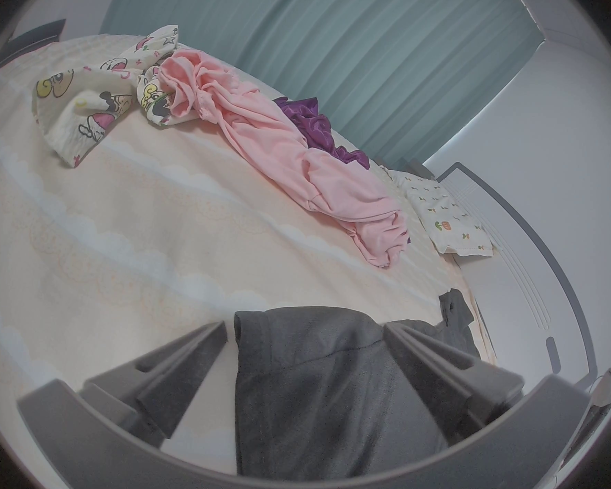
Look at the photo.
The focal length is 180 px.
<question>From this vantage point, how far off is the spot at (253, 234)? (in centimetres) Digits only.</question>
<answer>13</answer>
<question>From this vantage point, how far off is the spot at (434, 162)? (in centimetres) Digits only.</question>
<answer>119</answer>
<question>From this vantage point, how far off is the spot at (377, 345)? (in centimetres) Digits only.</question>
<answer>13</answer>
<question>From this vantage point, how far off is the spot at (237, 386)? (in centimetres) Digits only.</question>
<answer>7</answer>
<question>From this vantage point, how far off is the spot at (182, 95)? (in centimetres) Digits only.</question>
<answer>12</answer>
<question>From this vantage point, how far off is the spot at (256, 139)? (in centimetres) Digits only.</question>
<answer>19</answer>
